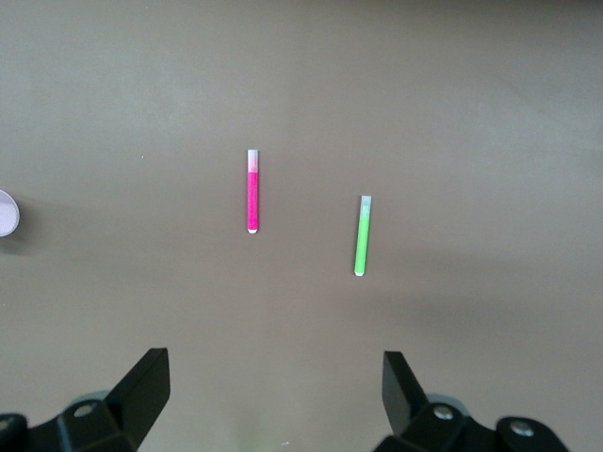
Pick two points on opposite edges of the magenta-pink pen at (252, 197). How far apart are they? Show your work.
Real span: about 13.3 cm
Edge pixels: (252, 150), (252, 233)
Apparent span = 233 - 150 = 83 px
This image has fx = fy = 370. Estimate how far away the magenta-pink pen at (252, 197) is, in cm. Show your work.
Distance from the camera = focal length * real span / apparent span = 370 * 13.3 / 83 = 59.3 cm
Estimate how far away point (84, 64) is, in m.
0.558
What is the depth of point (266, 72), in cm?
55.8
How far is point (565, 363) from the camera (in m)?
0.636
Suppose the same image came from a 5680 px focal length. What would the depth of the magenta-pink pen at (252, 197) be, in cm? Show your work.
Distance from the camera = focal length * real span / apparent span = 5680 * 13.3 / 83 = 910.2 cm
